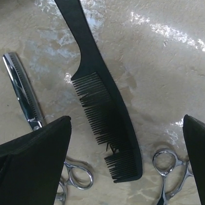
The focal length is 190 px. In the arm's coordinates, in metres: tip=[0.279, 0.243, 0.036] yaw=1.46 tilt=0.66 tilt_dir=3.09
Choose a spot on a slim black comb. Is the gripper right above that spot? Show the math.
Slim black comb: pixel (100, 99)
Spot straight below the gripper: (128, 111)
Gap right in the picture ≈ -0.024 m
Gap up in the picture ≈ 0.010 m
Picture right, in the arm's axes = (cos(yaw), sin(yaw)) = (cos(1.46), sin(1.46)) = (0.111, 0.994)
Picture up, in the arm's axes = (-sin(yaw), cos(yaw)) = (-0.994, 0.111)
Move = gap right × picture right + gap up × picture up = -0.024 × (0.111, 0.994) + 0.010 × (-0.994, 0.111) = (-0.013, -0.023) m
Target = tip + move = (0.279, 0.243) + (-0.013, -0.023) = (0.266, 0.220) m
Length of the move = √((-0.013)² + (-0.023)²) = 0.026 m
Lined up (within 0.02 m)? 0.026 ≥ 0.02, so no
